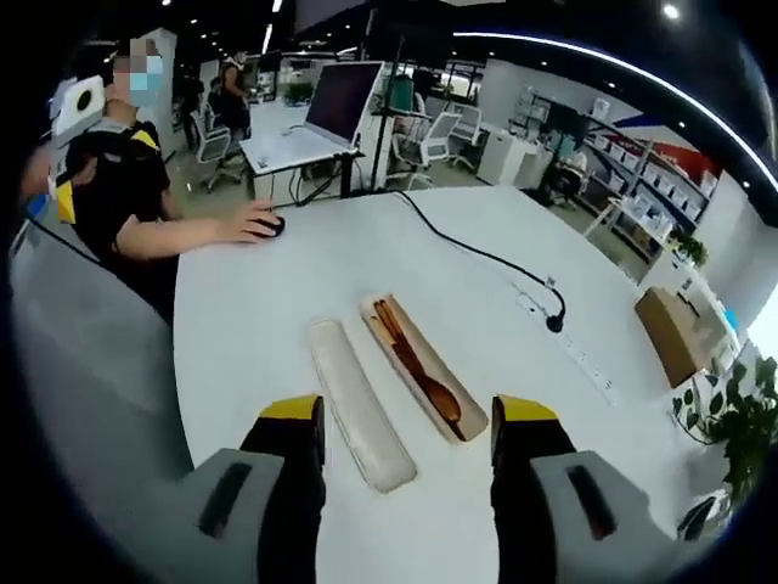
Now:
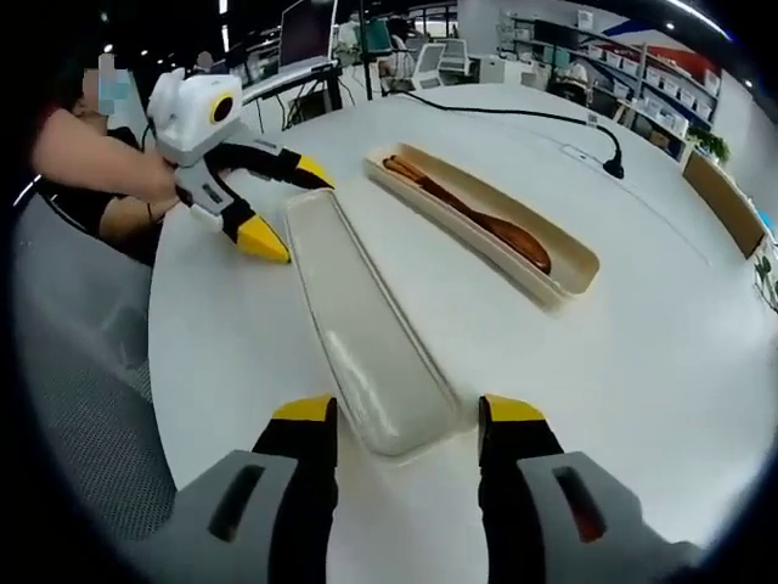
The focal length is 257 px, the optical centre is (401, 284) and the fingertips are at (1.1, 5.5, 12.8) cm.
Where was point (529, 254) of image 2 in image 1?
[447, 410]
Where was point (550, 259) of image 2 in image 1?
[461, 413]
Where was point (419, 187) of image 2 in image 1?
[395, 343]
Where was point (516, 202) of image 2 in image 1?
[450, 373]
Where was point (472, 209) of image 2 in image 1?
[423, 371]
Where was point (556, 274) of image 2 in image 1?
[463, 421]
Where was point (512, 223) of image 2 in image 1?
[445, 386]
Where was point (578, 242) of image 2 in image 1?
[478, 406]
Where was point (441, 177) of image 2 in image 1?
[412, 336]
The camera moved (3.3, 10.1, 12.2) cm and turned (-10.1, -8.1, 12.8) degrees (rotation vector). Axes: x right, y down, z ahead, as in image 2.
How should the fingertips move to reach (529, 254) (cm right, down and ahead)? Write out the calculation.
In image 1: (447, 410)
Lens distortion: too large to triangulate
Depth by eye ~ 15.8 cm
Right of the camera ~ 8.6 cm
Down from the camera ~ -2.0 cm
Offset = (right, down, depth) - fingertips = (8.6, -2.0, 15.8) - (1.1, 5.5, 12.8) = (7.5, -7.5, 3.0) cm
Between the fingers? no
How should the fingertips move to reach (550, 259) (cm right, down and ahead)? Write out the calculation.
In image 1: (461, 413)
Lens distortion: too large to triangulate
Depth by eye ~ 15.8 cm
Right of the camera ~ 10.4 cm
Down from the camera ~ -1.7 cm
Offset = (right, down, depth) - fingertips = (10.4, -1.7, 15.8) - (1.1, 5.5, 12.8) = (9.3, -7.2, 3.0) cm
Between the fingers? no
